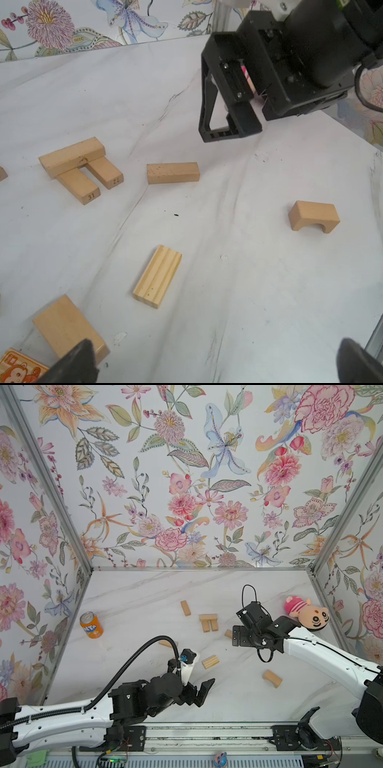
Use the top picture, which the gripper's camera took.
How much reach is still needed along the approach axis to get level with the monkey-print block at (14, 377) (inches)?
approximately 2.4 in
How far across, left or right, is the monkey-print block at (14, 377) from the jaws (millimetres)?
159 mm left
